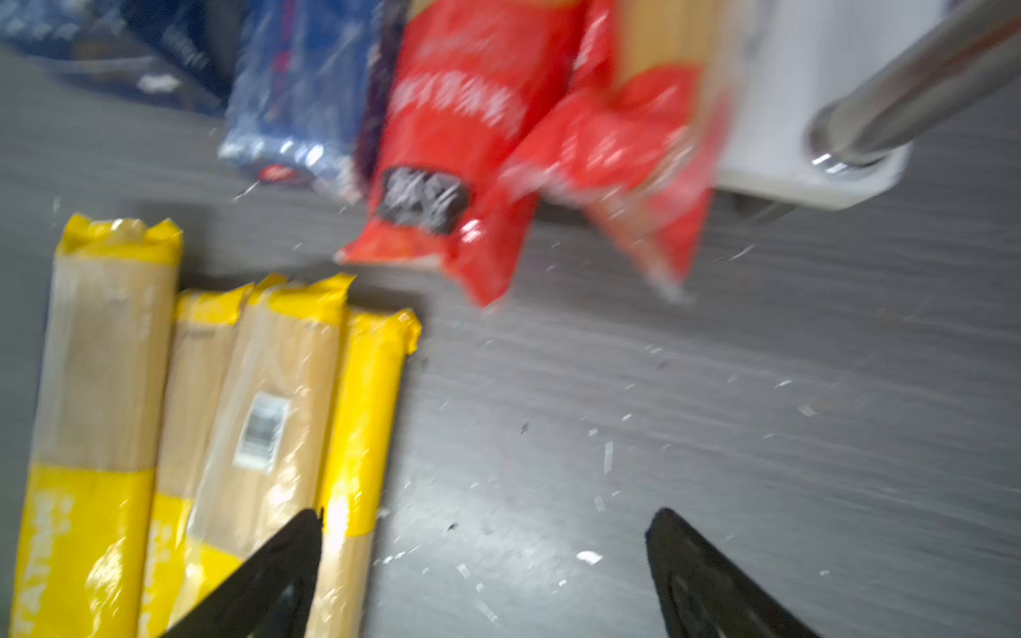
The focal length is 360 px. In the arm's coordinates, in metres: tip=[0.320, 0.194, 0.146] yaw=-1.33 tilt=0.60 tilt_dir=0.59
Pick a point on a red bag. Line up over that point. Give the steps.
Red bag: at (487, 56)
Going straight down, the gripper lands at: (533, 426)
Gap right in the picture: about -0.003 m
Gap up in the picture: about 0.142 m
Picture right, in the arm's axes = (cos(yaw), sin(yaw)) = (cos(-1.33), sin(-1.33)) = (0.238, -0.971)
Picture up, in the arm's axes = (-sin(yaw), cos(yaw)) = (0.971, 0.238)
Move = gap right * picture right + gap up * picture up = -0.003 * (0.238, -0.971) + 0.142 * (0.971, 0.238) = (0.137, 0.037) m
Goal = tip + move = (0.320, 0.194) + (0.137, 0.037) = (0.457, 0.231) m
Length of the move = sqrt(0.137^2 + 0.037^2) = 0.142 m
Lined up already (within 0.02 m)? 0.142 >= 0.02, so no
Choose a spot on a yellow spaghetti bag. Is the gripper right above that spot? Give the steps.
Yellow spaghetti bag: at (381, 344)
Going straight down, the gripper lands at: (533, 426)
Gap right in the picture: about -0.088 m
Gap up in the picture: about 0.047 m
Picture right, in the arm's axes = (cos(yaw), sin(yaw)) = (cos(-1.33), sin(-1.33)) = (0.238, -0.971)
Picture up, in the arm's axes = (-sin(yaw), cos(yaw)) = (0.971, 0.238)
Move = gap right * picture right + gap up * picture up = -0.088 * (0.238, -0.971) + 0.047 * (0.971, 0.238) = (0.025, 0.097) m
Goal = tip + move = (0.320, 0.194) + (0.025, 0.097) = (0.345, 0.291) m
Length of the move = sqrt(0.025^2 + 0.097^2) = 0.100 m
Lined up (within 0.02 m)? 0.100 >= 0.02, so no
